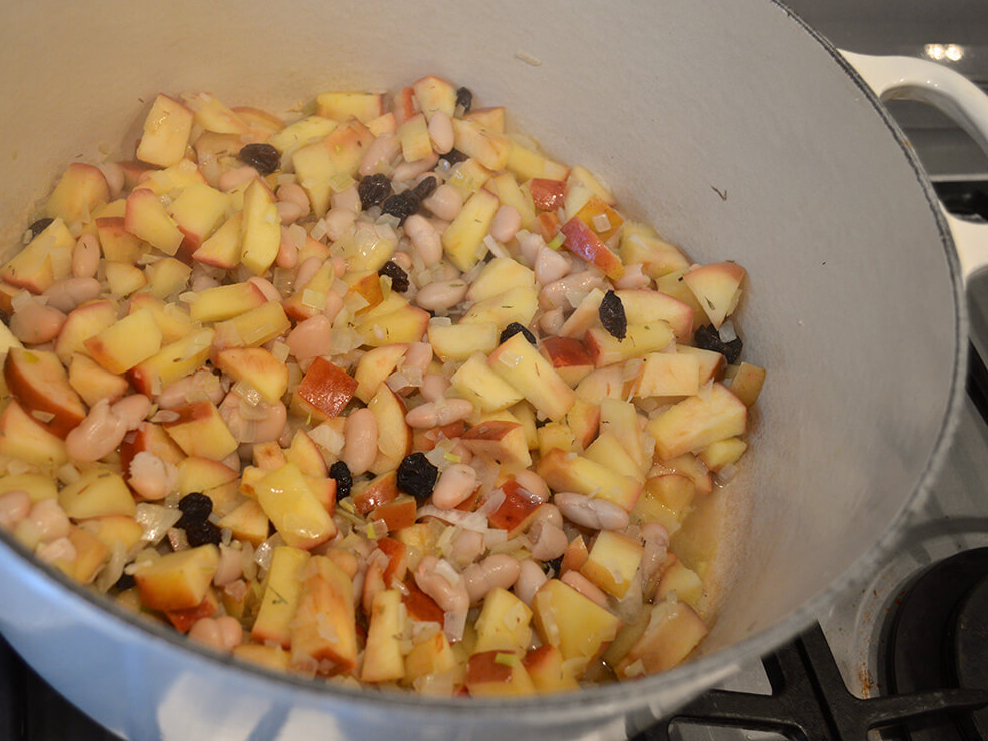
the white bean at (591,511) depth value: 29 centimeters.
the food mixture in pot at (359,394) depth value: 31 centimeters.
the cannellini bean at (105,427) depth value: 28 centimeters.
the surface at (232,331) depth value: 30 centimeters.
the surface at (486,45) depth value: 35 centimeters.
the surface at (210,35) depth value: 34 centimeters.
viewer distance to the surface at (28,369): 28 centimeters.
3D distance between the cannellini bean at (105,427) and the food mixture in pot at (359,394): 7 centimeters.
